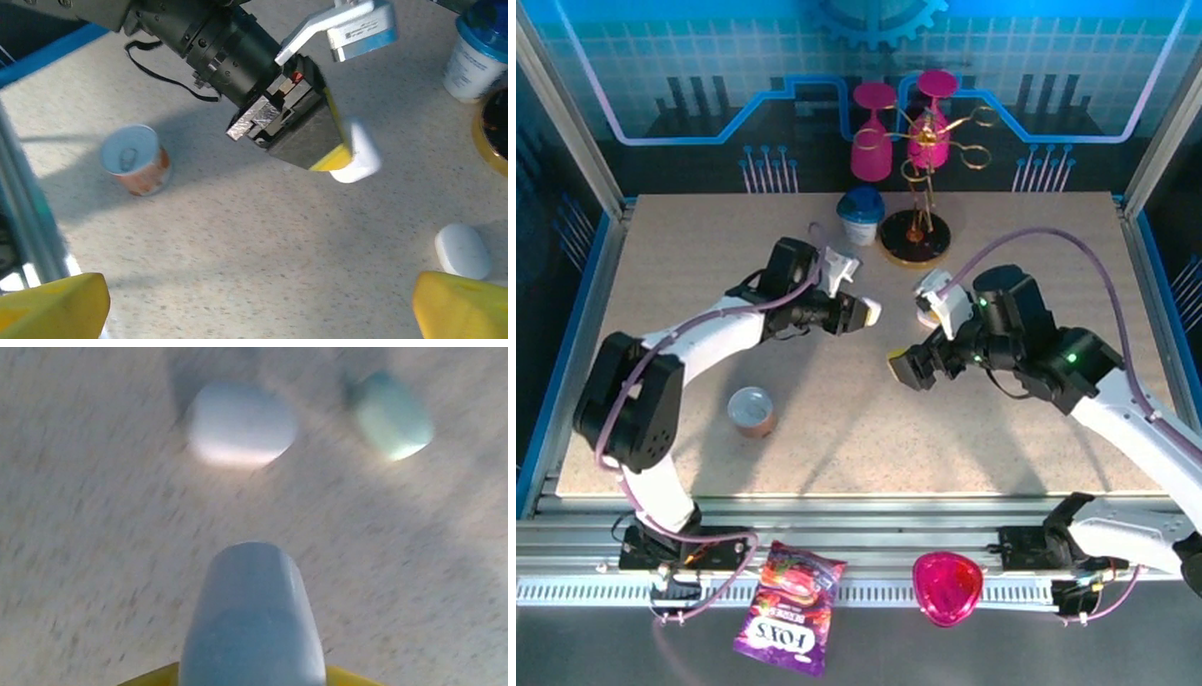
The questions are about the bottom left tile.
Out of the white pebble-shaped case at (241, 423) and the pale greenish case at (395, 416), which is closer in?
The white pebble-shaped case is closest.
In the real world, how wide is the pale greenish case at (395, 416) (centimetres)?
I'd estimate 5.8 centimeters.
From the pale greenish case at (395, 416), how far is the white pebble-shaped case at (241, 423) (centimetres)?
Best guess: 11.9 centimeters.
